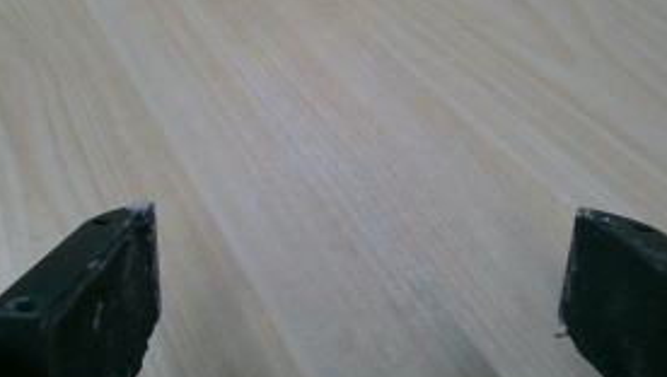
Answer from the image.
> Give the depth of point <288, 189> relative to the camera. In meters, please. Number only.
0.146
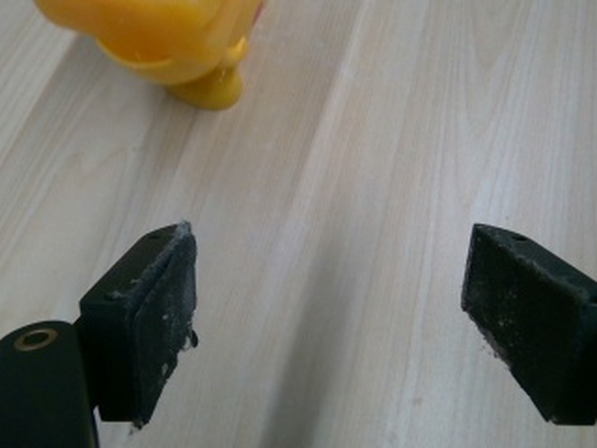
> Give the depth of point <556, 344> relative to the camera. In meters, please. Number only.
0.073
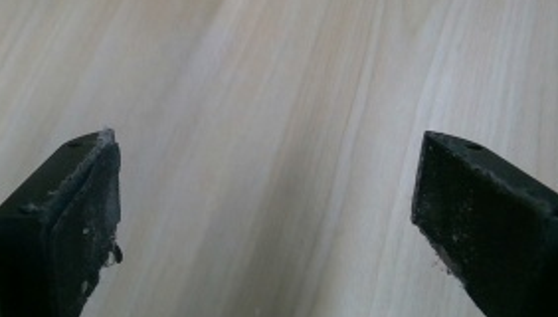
> Give the depth of point <337, 222> relative to the camera. In meters, please. Number only.
0.158
